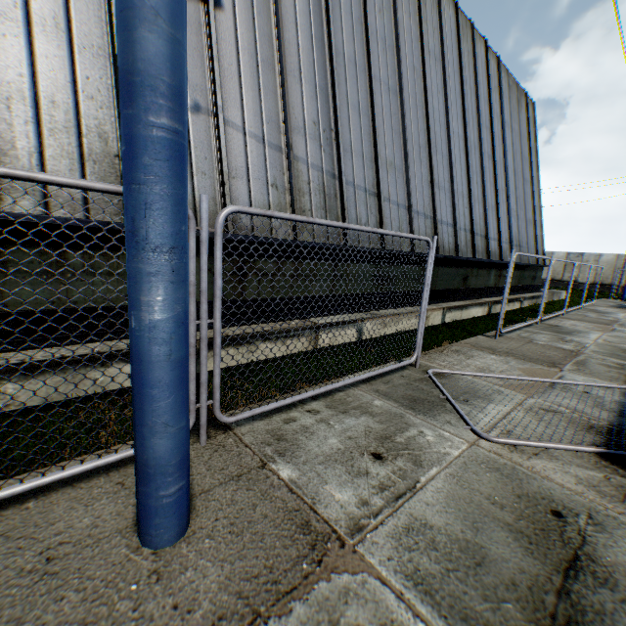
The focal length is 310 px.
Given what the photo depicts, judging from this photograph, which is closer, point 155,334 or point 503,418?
point 155,334

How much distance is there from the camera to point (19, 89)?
3664 millimetres

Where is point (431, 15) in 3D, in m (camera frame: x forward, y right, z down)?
(10.55, 4.00, -10.04)

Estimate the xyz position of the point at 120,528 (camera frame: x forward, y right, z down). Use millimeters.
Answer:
(2020, -1240, 1392)

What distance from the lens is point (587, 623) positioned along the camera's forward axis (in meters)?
1.67

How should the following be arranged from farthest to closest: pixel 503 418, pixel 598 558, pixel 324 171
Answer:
1. pixel 324 171
2. pixel 503 418
3. pixel 598 558

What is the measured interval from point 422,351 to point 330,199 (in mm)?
3952

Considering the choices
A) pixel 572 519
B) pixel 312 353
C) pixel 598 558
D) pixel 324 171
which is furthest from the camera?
pixel 324 171

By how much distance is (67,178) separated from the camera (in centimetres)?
192

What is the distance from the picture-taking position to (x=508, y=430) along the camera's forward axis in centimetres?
356

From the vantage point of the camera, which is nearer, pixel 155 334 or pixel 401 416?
pixel 155 334

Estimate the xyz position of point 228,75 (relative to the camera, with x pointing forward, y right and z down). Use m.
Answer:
(5.46, -1.48, -4.14)

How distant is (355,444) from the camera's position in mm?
3094

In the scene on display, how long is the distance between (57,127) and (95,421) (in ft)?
11.8

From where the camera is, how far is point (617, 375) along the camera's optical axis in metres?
5.79

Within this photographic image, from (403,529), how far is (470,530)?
484mm

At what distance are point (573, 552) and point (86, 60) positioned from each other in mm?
7098

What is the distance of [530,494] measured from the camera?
2.58 meters

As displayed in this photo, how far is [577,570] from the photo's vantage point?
1955 mm

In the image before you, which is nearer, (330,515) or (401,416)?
(330,515)

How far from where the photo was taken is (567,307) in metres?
15.9

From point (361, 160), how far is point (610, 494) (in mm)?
7506

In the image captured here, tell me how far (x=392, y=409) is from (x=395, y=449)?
33.0 inches
